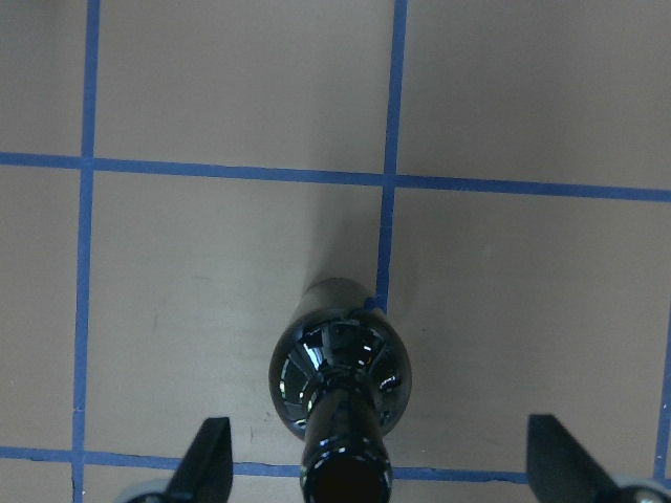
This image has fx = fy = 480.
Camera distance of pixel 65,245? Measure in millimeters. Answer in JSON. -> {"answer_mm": 386}
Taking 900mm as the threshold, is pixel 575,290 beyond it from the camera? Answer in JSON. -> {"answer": false}
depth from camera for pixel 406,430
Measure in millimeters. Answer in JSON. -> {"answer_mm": 399}
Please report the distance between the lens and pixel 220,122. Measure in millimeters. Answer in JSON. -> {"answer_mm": 382}
